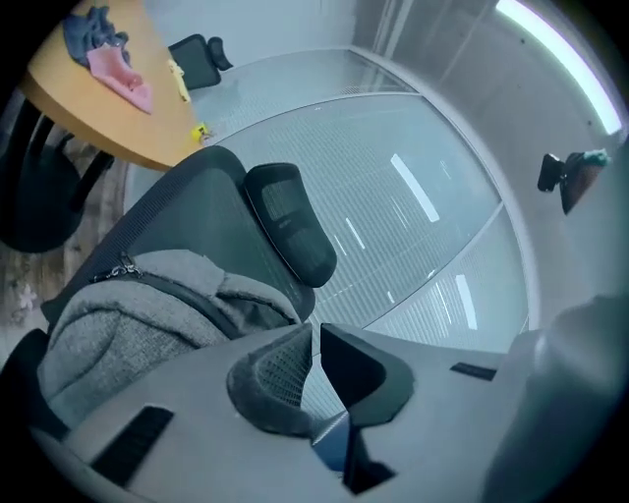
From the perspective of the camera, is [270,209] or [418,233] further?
[418,233]

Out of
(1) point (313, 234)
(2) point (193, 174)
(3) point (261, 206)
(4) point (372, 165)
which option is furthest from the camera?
(4) point (372, 165)

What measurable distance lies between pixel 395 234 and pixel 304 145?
21.86 inches

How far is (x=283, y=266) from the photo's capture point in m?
0.390

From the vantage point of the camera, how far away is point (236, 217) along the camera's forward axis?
285 mm

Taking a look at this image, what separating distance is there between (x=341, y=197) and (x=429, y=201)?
0.443 metres

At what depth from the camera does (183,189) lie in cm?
19.8

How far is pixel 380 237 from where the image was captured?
55.7 centimetres

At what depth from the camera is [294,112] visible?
23.98 inches

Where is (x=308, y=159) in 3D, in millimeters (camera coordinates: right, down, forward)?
(-32, -390, 581)

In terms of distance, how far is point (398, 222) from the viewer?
1.863ft

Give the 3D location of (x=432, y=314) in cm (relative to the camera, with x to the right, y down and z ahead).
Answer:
(50.8, 28.1, 51.3)

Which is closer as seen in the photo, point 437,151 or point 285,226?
point 285,226

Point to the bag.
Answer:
[128,305]

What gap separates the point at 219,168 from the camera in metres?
0.250

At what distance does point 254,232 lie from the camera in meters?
0.321

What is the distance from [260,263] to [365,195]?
0.482 metres

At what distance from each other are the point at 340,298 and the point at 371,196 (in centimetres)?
42.6
